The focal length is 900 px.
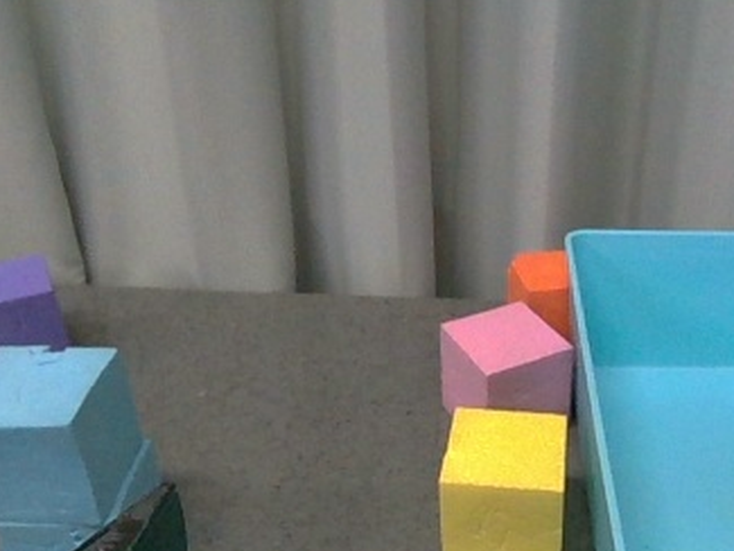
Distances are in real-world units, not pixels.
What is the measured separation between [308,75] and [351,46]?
0.056 meters

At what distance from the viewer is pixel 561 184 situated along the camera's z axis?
0.664m

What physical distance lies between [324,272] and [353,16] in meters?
0.219

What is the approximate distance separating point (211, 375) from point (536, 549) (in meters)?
0.282

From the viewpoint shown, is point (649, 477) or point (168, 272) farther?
point (168, 272)

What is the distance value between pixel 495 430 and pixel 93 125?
41.7cm

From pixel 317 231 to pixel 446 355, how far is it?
220 millimetres

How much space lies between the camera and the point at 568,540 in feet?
1.524

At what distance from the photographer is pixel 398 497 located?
0.507 metres

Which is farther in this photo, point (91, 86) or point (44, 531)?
point (91, 86)

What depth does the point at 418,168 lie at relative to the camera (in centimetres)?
67.1

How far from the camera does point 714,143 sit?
633 millimetres

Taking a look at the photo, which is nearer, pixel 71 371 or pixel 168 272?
pixel 71 371

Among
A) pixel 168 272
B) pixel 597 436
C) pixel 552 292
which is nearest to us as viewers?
pixel 597 436

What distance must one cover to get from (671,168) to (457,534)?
0.368 m

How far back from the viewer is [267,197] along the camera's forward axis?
0.702 metres

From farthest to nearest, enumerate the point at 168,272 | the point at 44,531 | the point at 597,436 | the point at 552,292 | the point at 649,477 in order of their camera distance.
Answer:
the point at 168,272, the point at 552,292, the point at 649,477, the point at 44,531, the point at 597,436

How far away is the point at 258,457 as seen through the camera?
0.550m

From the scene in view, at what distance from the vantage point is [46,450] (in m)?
0.405

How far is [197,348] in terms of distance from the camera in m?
0.662

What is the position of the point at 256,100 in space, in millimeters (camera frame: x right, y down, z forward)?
(-78, -125, 663)

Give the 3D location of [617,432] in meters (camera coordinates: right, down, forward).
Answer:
(0.155, 0.097, 0.541)

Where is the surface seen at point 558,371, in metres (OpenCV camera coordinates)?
(0.113, 0.056, 0.519)
